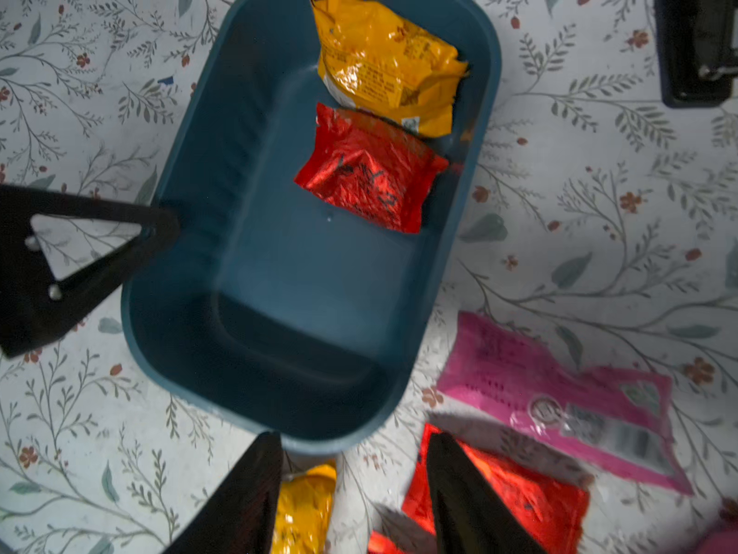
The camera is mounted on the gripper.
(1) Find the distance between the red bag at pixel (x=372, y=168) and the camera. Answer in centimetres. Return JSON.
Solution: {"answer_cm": 18.6}
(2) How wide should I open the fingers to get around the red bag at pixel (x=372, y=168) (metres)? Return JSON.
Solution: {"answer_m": 0.077}
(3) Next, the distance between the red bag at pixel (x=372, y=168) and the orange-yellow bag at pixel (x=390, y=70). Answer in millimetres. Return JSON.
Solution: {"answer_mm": 58}
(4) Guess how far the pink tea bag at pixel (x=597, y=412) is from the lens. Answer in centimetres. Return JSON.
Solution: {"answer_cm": 15.2}
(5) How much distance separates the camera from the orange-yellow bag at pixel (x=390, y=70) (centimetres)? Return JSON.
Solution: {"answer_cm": 18.9}
